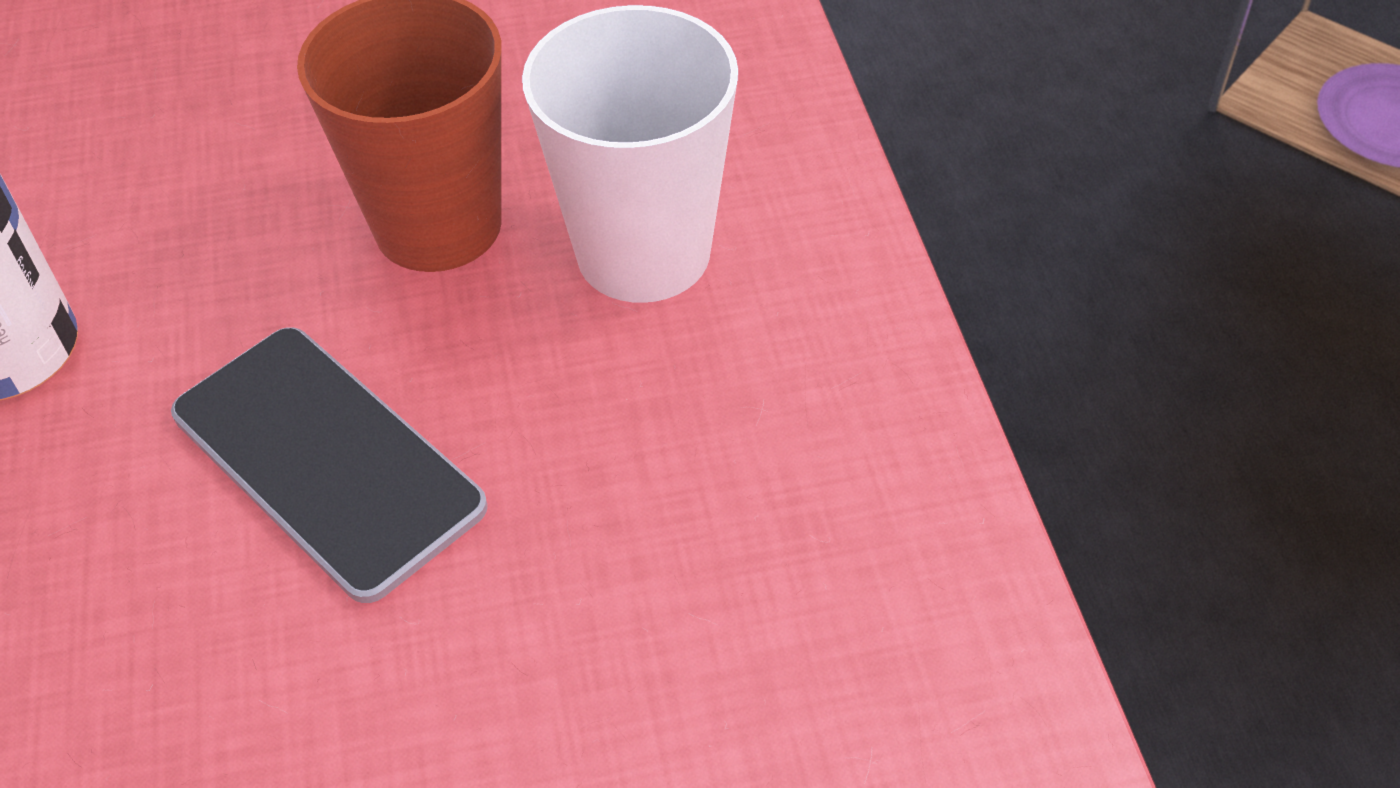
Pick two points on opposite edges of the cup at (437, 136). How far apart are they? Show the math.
Actual size ≈ 7.5 cm
Edge pixels: (326, 136), (500, 136)
Apparent size = 500 - 326 = 174 px
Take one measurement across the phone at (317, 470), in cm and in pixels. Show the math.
Actual size ≈ 7.0 cm
Edge pixels: (271, 517), (384, 403)
Apparent size = sqrt((384 - 271)^2 + (517 - 403)^2) = 161 px
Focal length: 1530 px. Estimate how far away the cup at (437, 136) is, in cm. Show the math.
Distance = focal length * actual size / apparent size = 1530 * 7.5 / 174 = 65.9 cm
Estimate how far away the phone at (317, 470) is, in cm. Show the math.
Distance = focal length * actual size / apparent size = 1530 * 7.0 / 161 = 66.5 cm
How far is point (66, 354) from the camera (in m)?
0.69
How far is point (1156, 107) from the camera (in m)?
2.16
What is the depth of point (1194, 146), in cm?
211.3
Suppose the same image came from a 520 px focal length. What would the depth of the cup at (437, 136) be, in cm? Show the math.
Distance = focal length * actual size / apparent size = 520 * 7.5 / 174 = 22.4 cm
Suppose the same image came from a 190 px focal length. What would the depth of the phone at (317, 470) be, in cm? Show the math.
Distance = focal length * actual size / apparent size = 190 * 7.0 / 161 = 8.3 cm
